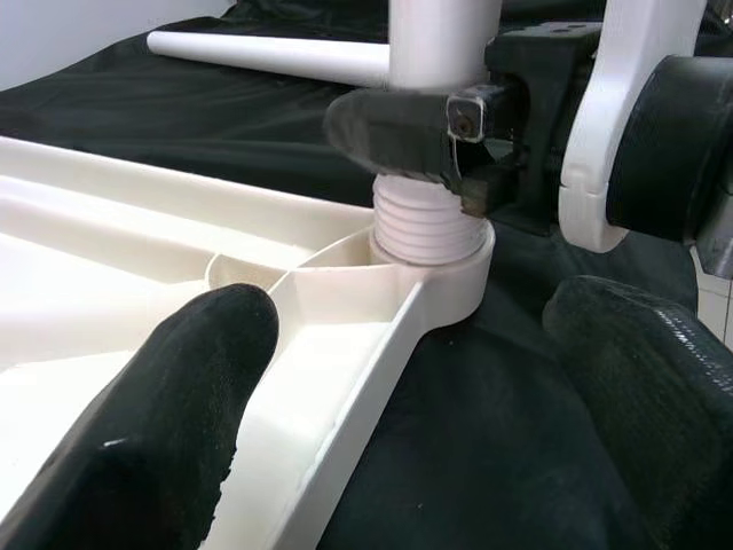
Input: I'm trying to figure out how much farther back the spot at pixel (427, 71) is than the spot at pixel (693, 369). Any idea?
Output: approx. 8.5 cm
Input: So how far away from us is the spot at pixel (631, 134) in this picture?
Output: approx. 10.6 cm
Input: What's the distance to the spot at pixel (359, 155) from the camera position?
Output: approx. 17.3 cm
